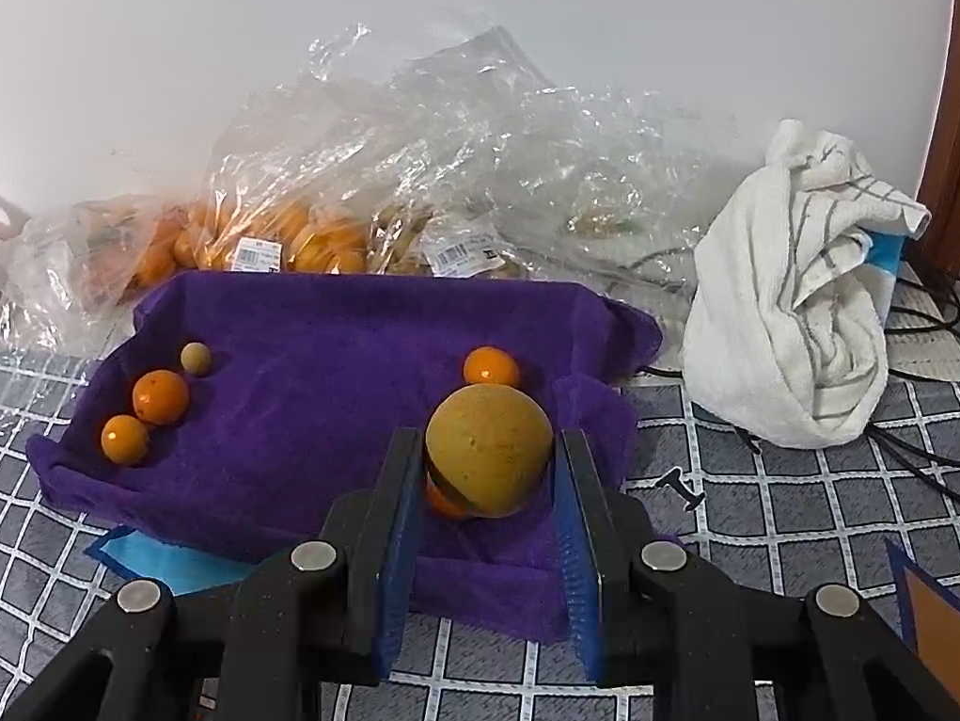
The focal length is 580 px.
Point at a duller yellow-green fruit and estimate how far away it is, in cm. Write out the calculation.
Location: (489, 447)
Edge pixels: (437, 407), (538, 485)
Size in the image = √((538 - 437)² + (485 - 407)²) = 128 px
Real size ≈ 2.6 cm
Distance from the camera = focal length · real size / size in the image = 580 · 2.6 / 128 = 11.8 cm
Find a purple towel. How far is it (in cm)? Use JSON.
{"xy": [337, 356], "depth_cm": 39.7}
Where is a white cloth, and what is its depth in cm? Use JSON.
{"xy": [797, 299], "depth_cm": 30.7}
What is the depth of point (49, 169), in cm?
55.8
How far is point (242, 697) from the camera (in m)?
0.05
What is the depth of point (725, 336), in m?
0.32
